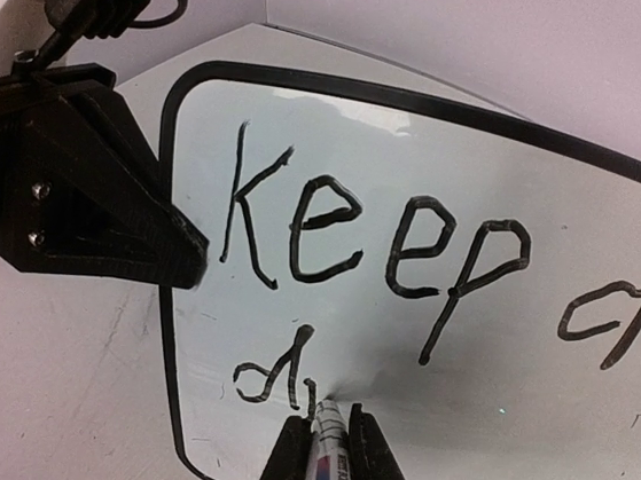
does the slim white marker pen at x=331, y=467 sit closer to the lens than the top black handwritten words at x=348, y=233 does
Yes

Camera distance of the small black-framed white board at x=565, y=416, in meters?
0.109

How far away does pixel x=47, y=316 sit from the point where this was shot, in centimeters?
27.7

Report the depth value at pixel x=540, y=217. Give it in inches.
3.6

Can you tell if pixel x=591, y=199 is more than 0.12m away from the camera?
No

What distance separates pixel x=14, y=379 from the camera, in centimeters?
23.8

